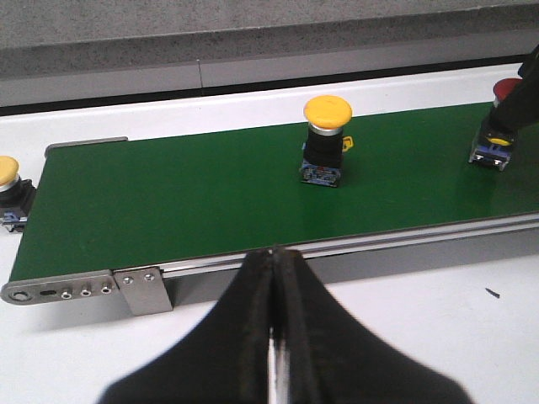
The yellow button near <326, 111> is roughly 4 centimeters across.
